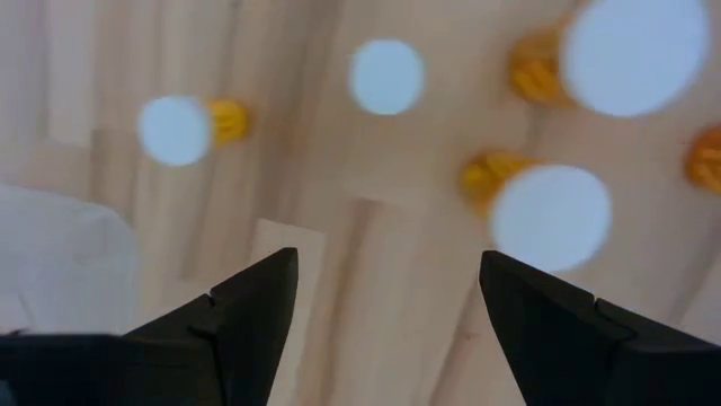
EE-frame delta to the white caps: Right: 6.3 centimetres, up: 0.3 centimetres and forward: 3.5 centimetres
